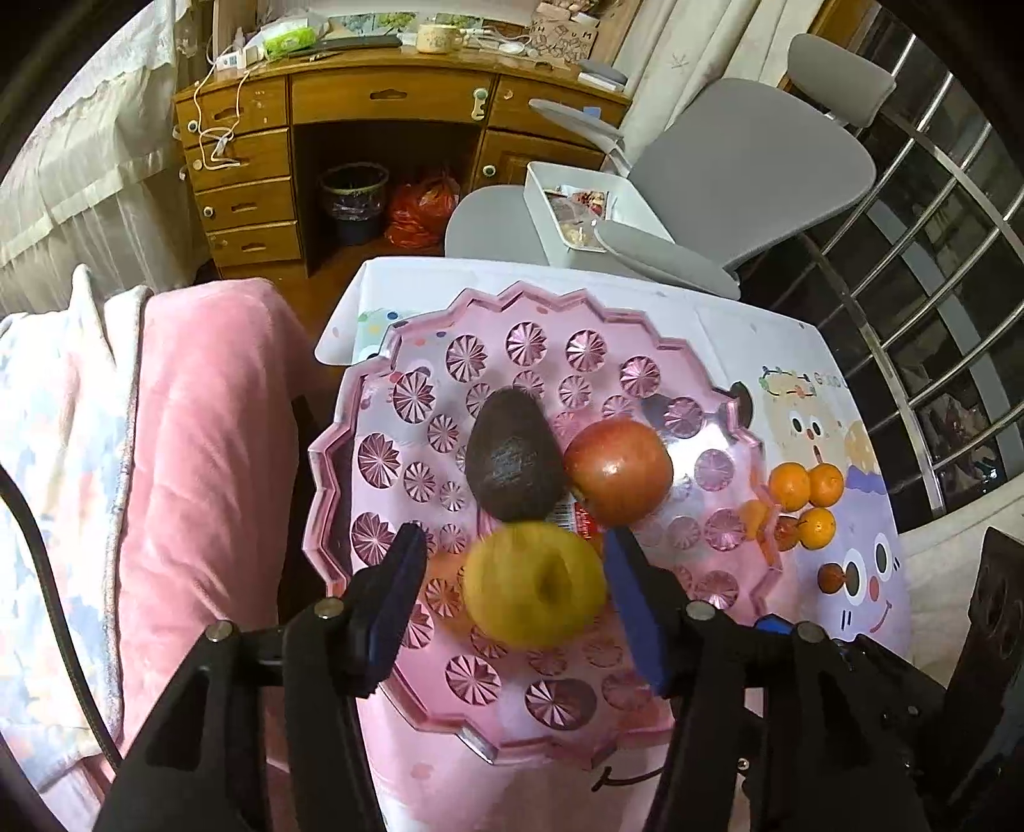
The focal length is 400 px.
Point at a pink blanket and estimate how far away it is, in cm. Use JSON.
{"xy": [212, 448], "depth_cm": 34.7}
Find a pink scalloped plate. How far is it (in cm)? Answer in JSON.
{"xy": [359, 486], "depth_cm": 18.5}
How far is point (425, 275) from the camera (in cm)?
32.8
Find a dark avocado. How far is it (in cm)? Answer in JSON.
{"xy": [513, 463], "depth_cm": 21.0}
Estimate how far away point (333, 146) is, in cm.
100.8
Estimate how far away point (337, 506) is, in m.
0.169
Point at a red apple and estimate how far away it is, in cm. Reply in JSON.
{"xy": [617, 470], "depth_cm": 21.1}
